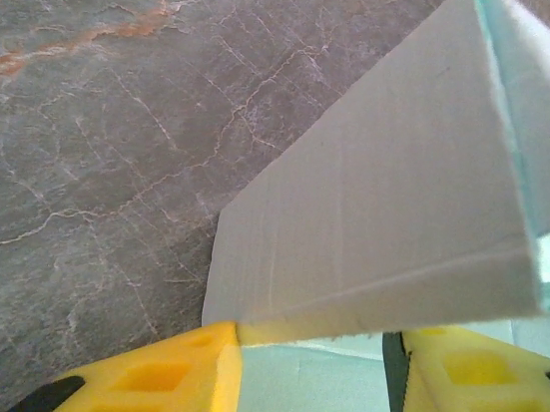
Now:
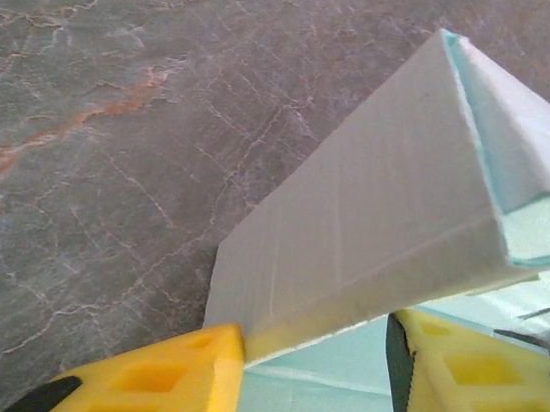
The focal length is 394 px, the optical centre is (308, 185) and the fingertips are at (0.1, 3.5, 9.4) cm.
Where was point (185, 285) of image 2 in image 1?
[184, 206]
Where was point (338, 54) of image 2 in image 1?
[358, 8]
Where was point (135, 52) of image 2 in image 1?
out of view
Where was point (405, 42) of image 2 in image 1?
[429, 5]
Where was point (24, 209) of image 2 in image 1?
[28, 113]
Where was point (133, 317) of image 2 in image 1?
[129, 229]
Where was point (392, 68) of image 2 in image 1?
[413, 28]
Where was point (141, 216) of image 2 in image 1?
[144, 135]
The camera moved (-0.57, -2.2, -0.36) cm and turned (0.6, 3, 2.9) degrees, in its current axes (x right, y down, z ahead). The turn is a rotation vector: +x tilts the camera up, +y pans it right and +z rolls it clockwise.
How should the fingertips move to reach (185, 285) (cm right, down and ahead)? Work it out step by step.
In image 1: (184, 206)
Lens distortion: small
Without the rotation = (184, 206) rotated by (-0.6, -3, -2.9) degrees = (162, 217)
Shift in y = 217 - 285 = -68 px
Pixels from centre = 217 - 185 = 32 px
Depth = (focal length * move down - pixels from centre * move ahead) / shift = (394 * (-2.2) - 32 * (-0.36)) / (-68) = (-866.8 - (-11.52)) / (-68) = -855.28 / (-68) = 12.6 cm
Right of the camera = (x - centre x) * depth / focal length = (185 - 308) * 12.6 / 394 = -3.9 cm
Down from the camera = (y - centre y) * depth / focal length = (285 - 185) * 12.6 / 394 = 3.2 cm
Offset = (right, down, depth) - fingertips = (-3.9, 3.2, 12.6) - (0.1, 3.5, 9.4) = (-4.0, -0.3, 3.2) cm
Would closing now pinch that exact spot? no
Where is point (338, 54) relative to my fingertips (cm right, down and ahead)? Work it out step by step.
In image 1: (358, 8)
Lens distortion: small
Without the rotation = (358, 8) rotated by (-0.6, -3, -2.9) degrees = (328, 12)
Shift in y = 12 - 54 = -42 px
Pixels from centre = 12 - 185 = -173 px
Depth = (focal length * move down - pixels from centre * move ahead) / shift = (394 * (-2.2) - (-173) * (-0.36)) / (-42) = (-866.8 - 62.28) / (-42) = -929.08 / (-42) = 22.1 cm
Right of the camera = (x - centre x) * depth / focal length = (338 - 308) * 22.1 / 394 = 1.7 cm
Down from the camera = (y - centre y) * depth / focal length = (54 - 185) * 22.1 / 394 = -7.3 cm
Offset = (right, down, depth) - fingertips = (1.7, -7.3, 22.1) - (0.1, 3.5, 9.4) = (1.6, -10.8, 12.7) cm
Would closing now pinch that exact spot? no
